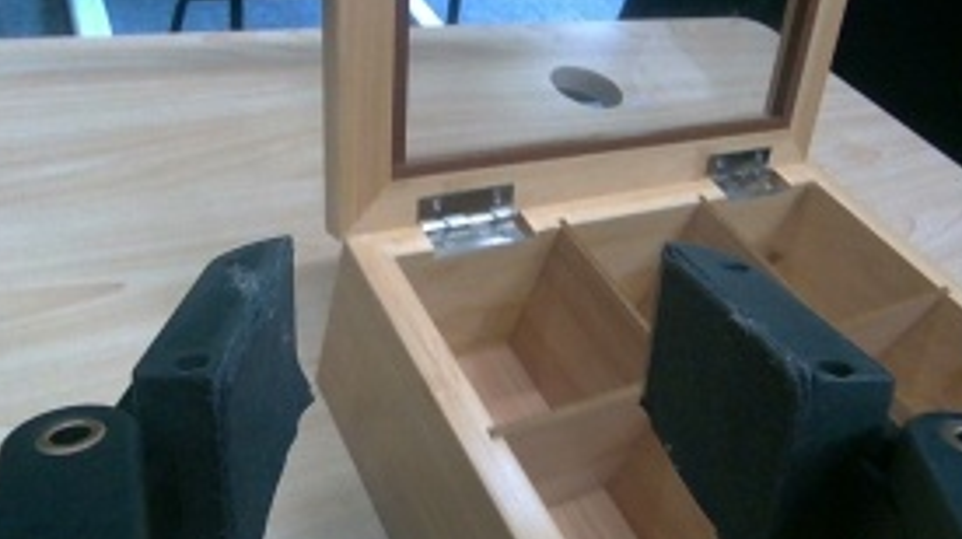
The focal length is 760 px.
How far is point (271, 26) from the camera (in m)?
1.615
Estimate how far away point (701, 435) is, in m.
0.089
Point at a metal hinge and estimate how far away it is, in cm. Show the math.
Pixel: (470, 218)
Opposite edges: (468, 190), (477, 246)
Size in the image = √((477 - 468)² + (246 - 190)²) = 57 px
Real size ≈ 1.9 cm
Depth = focal length × real size / size in the image = 760 × 1.9 / 57 = 25.3 cm
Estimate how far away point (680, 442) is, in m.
0.094
